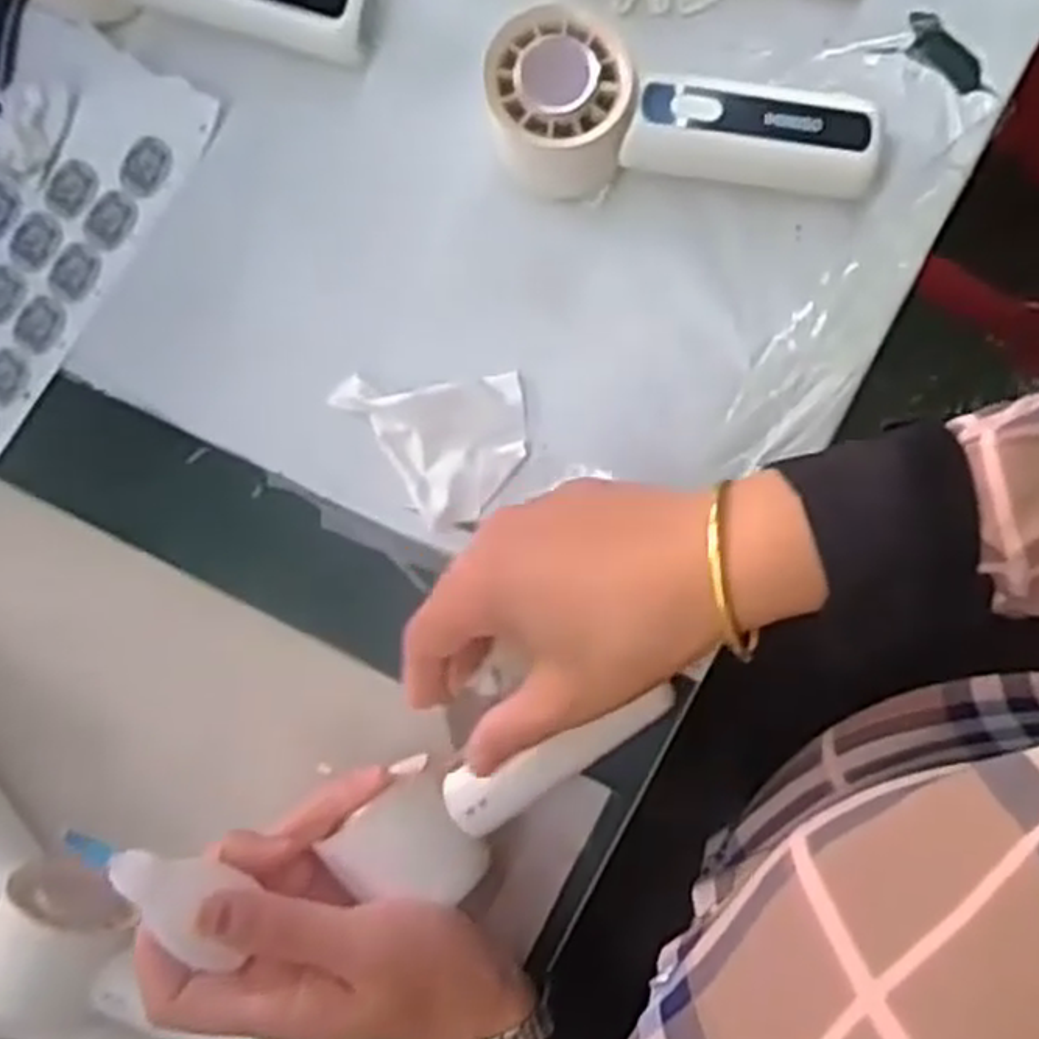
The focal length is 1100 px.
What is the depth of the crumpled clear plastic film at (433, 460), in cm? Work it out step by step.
Edges: (328, 401), (525, 401)
Actual size ≈ 8.5 cm
Size in pixels = 525 - 328 = 197 px
Depth = focal length * actual size / size in pixels = 1100 * 8.5 / 197 = 47.5 cm
